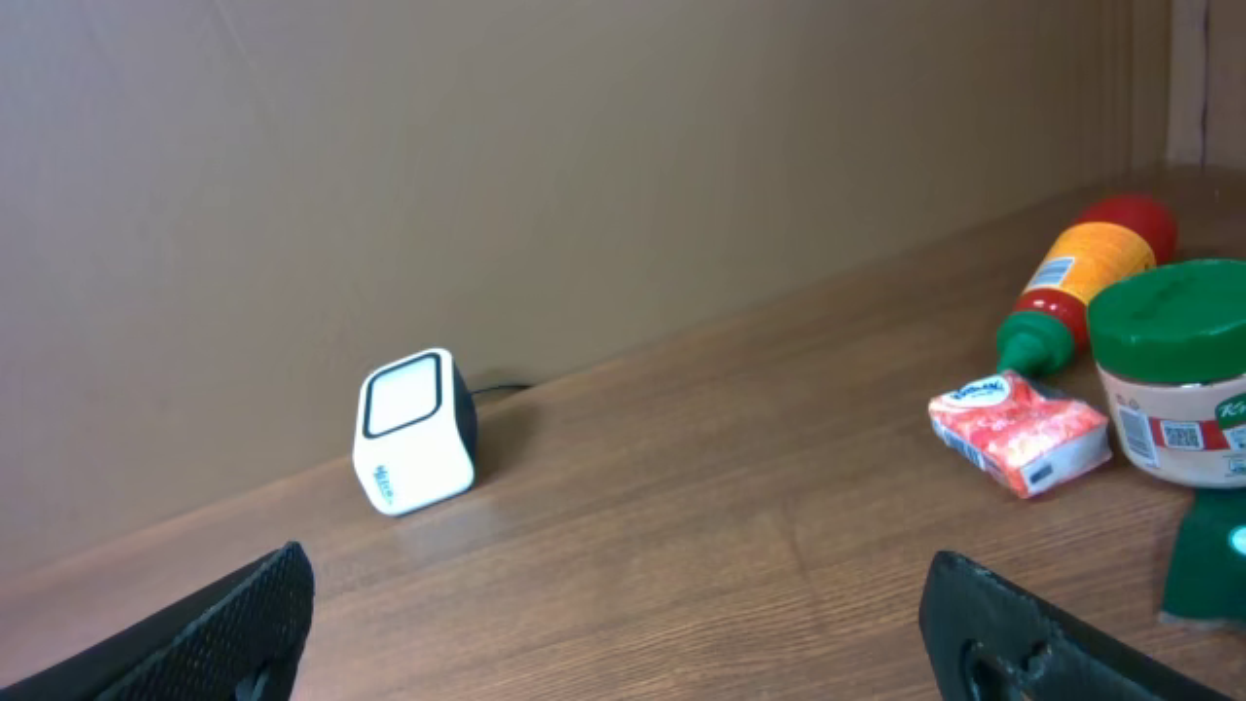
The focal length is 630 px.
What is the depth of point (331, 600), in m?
0.448
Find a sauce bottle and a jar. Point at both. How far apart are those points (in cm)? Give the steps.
Sauce bottle: at (1118, 242), depth ~ 40.3 cm
Jar: at (1165, 320), depth ~ 26.8 cm
Gap across the image ~ 10.5 cm
Depth gap = 40.3 - 26.8 = 13.5 cm
Distance = sqrt(gap across the image**2 + depth gap**2) = sqrt(10.5**2 + 13.5**2) = 17.1 cm
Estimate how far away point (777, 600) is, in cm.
31.6
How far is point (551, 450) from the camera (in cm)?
52.5
